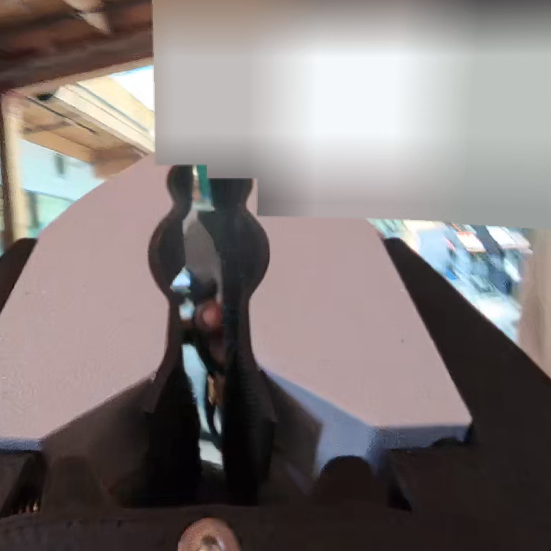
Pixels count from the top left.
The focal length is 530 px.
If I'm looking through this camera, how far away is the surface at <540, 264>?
29.1 cm
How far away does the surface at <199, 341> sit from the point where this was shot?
26.6 cm
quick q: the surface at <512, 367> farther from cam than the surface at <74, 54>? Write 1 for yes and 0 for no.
0
